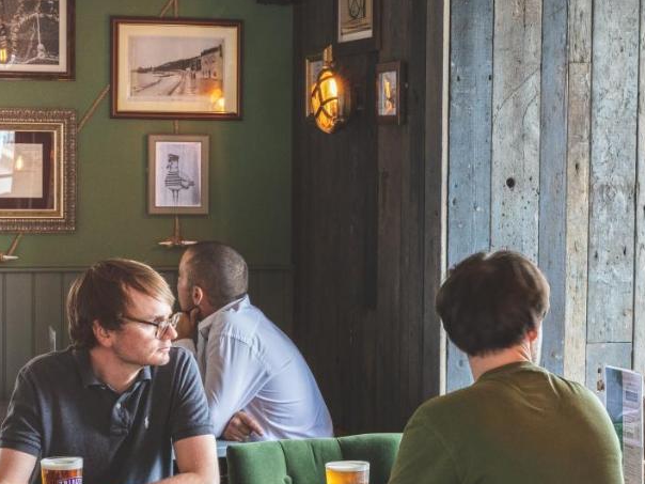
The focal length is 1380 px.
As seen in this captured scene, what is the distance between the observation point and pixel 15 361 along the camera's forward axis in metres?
5.28

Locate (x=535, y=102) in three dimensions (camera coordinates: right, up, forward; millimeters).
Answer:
(618, 407, 4105)

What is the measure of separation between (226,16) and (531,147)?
1.81 m

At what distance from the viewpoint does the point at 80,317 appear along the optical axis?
2.97m

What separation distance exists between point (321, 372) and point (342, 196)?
0.70 meters

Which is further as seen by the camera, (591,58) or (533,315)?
(591,58)

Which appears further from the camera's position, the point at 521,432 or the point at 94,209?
the point at 94,209

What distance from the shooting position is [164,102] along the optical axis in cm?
543

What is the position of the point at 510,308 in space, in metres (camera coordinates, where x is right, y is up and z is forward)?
(0.32, -0.11, 2.41)

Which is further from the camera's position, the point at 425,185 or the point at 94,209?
the point at 94,209

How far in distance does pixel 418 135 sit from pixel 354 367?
1024 millimetres

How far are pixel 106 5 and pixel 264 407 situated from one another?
192 cm

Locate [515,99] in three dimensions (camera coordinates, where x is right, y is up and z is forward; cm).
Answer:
(56, 41, 410)

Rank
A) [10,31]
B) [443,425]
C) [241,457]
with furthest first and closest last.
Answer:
[10,31] > [241,457] > [443,425]

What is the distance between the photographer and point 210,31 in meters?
5.46

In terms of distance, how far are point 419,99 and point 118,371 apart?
5.36 feet

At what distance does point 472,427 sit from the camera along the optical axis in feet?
7.58

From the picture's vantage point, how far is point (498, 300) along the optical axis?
2.42 meters

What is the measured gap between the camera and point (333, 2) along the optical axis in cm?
508

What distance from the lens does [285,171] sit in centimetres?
561

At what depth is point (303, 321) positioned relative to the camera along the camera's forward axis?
18.1 feet

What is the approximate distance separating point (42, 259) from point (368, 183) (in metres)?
1.39

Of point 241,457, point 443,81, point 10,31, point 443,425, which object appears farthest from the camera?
point 10,31
